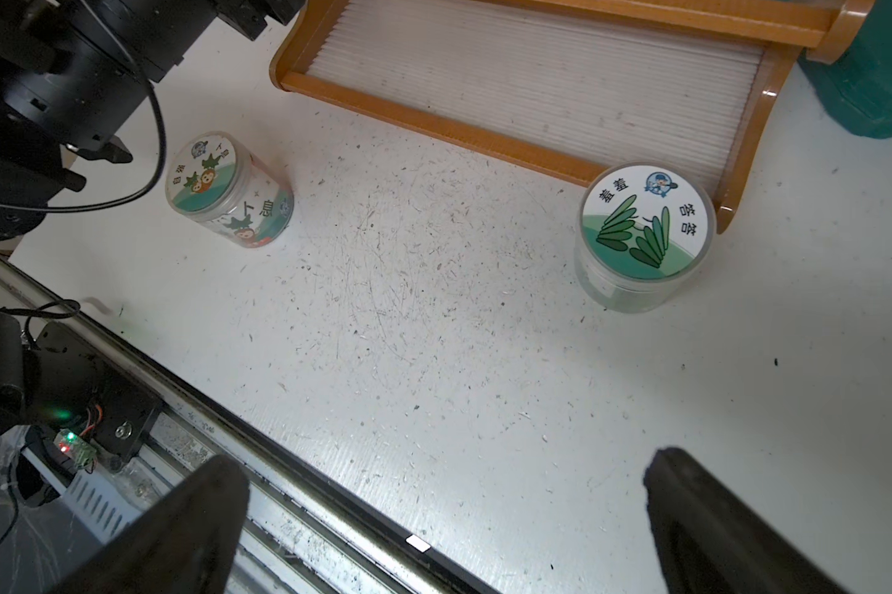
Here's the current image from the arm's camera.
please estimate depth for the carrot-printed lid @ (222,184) approx. 38.1 cm
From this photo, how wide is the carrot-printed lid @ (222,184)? approx. 7.8 cm
